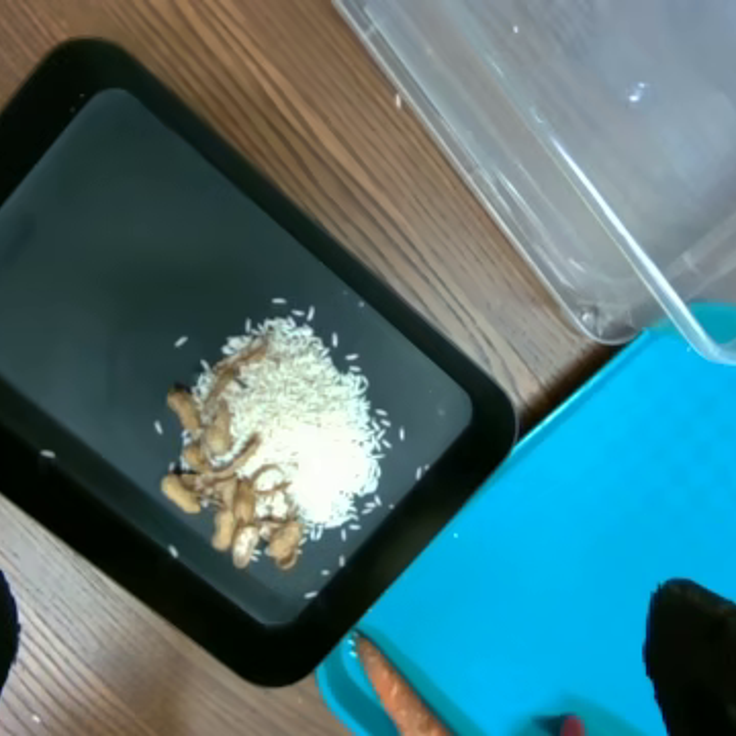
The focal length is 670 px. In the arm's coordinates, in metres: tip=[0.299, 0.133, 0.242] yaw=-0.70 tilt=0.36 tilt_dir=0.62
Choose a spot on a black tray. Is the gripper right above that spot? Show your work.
Black tray: pixel (101, 242)
Spot straight below the gripper: (288, 385)
Offset right in the picture ≈ -0.092 m
Offset up in the picture ≈ 0.070 m
Picture right, in the arm's axes = (cos(yaw), sin(yaw)) = (cos(-0.70), sin(-0.70)) = (0.765, -0.644)
Picture up, in the arm's axes = (-sin(yaw), cos(yaw)) = (0.644, 0.765)
Move = offset right × picture right + offset up × picture up = -0.092 × (0.765, -0.644) + 0.070 × (0.644, 0.765) = (-0.025, 0.113) m
Target = tip + move = (0.299, 0.133) + (-0.025, 0.113) = (0.274, 0.246) m
Distance to move = √((-0.025)² + 0.113²) = 0.116 m
Lined up (within 0.02 m)? 0.116 ≥ 0.02, so no
